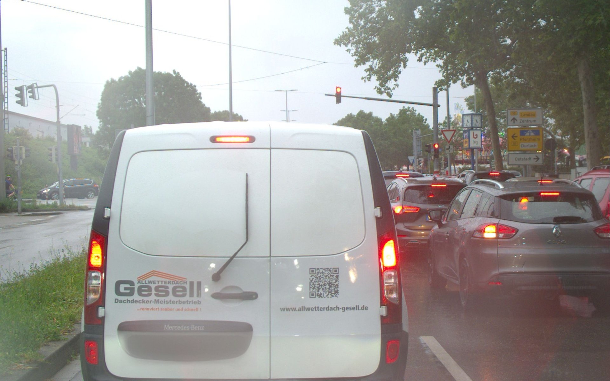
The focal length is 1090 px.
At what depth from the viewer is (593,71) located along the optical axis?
32593 mm

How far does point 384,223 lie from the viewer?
5538 millimetres

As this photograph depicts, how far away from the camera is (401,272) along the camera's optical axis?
6247mm

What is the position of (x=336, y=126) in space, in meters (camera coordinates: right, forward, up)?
(0.17, 5.54, 0.30)

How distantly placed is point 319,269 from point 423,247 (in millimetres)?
540

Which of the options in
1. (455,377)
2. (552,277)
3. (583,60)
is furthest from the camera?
(583,60)

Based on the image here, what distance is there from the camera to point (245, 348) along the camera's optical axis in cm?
542

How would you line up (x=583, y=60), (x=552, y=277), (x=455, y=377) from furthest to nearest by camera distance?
(x=583, y=60)
(x=552, y=277)
(x=455, y=377)

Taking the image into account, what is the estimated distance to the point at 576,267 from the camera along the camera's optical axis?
1134 centimetres

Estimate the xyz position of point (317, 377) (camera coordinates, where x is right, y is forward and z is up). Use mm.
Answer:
(75, 5484, -955)

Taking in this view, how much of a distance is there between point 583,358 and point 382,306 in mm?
6354

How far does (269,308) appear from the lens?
5472 millimetres

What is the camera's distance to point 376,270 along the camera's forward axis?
216 inches

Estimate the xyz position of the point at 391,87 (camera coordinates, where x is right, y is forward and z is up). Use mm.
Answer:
(4243, 52063, 4716)

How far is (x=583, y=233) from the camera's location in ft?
37.2

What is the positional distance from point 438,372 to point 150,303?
150cm

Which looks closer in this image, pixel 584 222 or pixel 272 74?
pixel 272 74

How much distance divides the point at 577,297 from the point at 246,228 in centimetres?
709

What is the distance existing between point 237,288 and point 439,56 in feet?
167

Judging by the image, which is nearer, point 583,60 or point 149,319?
point 149,319

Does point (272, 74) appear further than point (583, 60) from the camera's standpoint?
No

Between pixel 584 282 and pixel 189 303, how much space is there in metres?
6.78

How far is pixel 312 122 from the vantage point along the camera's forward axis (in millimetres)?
5524
